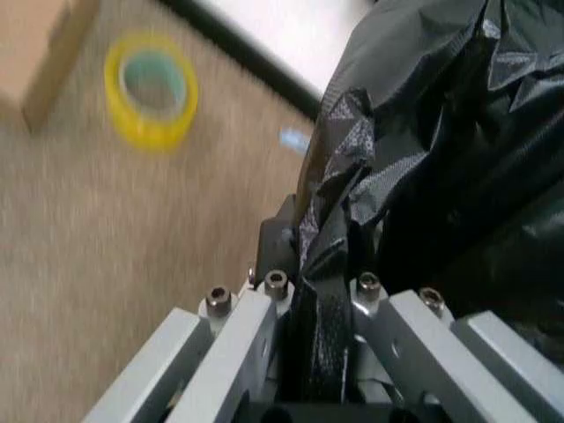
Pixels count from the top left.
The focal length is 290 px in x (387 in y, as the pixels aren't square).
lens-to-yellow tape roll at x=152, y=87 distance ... 0.411 m
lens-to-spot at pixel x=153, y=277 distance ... 0.372 m
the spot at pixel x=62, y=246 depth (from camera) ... 0.328 m
